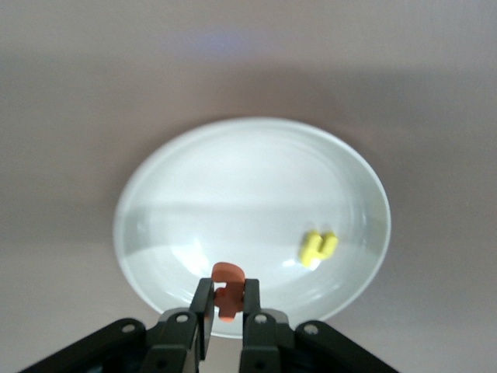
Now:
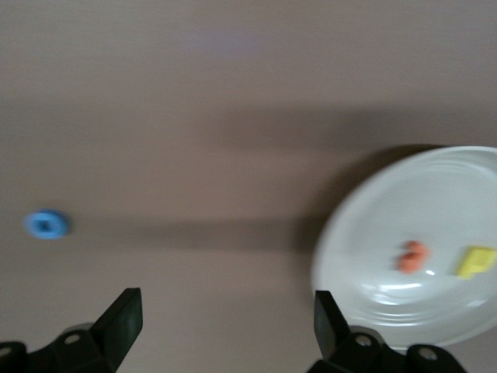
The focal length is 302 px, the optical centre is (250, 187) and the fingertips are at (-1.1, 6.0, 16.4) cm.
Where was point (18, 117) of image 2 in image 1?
out of view
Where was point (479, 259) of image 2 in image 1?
[320, 246]
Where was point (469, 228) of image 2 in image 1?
[305, 213]
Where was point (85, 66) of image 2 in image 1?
out of view
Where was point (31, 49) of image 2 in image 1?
out of view
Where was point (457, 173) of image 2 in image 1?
[280, 152]
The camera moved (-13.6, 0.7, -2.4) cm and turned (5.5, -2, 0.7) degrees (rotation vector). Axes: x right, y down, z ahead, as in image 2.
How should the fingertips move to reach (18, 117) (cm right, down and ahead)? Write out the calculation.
In image 1: out of view, so can't triangulate
Depth by eye ≈ 21.3 cm
Right of the camera ≈ -16.6 cm
Down from the camera ≈ -5.0 cm
Offset = (right, down, depth) − fingertips = (-16.6, -5.0, 21.3) − (-1.1, 6.0, 16.4) = (-15.5, -11.0, 4.9) cm
Would closing now pinch that exact spot? no
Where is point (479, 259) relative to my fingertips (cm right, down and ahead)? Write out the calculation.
In image 1: (320, 246)
Lens distortion: small
With the camera's turn undone = (320, 246) rotated by (-5.5, 2, -0.7) degrees = (334, 276)
Disparity in x = 334 − 479 = -145 px
Pixels from centre = 334 − 250 = 84 px
Depth = (focal length × move right − pixels from centre × move ahead) / disparity = (302 × (-13.6) − 84 × (-2.4)) / (-145) = (-4107.2 − (-201.6)) / (-145) = -3905.6 / (-145) = 26.9 cm
Right of the camera ≈ 20.7 cm
Down from the camera ≈ 6.5 cm
Offset = (right, down, depth) − fingertips = (20.7, 6.5, 26.9) − (-1.1, 6.0, 16.4) = (21.8, 0.5, 10.5) cm
Would closing now pinch that exact spot? no
